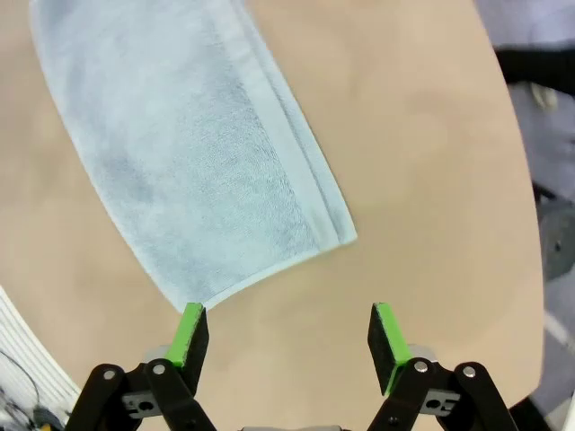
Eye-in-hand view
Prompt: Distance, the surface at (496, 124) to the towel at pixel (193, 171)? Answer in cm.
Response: 27.1 centimeters

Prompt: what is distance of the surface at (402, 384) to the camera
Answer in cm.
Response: 9.2 centimeters

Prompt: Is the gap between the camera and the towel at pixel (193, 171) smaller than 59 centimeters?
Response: yep

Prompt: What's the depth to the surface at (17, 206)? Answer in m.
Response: 0.253 meters

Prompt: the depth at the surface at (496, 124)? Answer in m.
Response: 0.247 meters

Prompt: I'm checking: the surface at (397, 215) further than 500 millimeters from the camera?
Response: nope

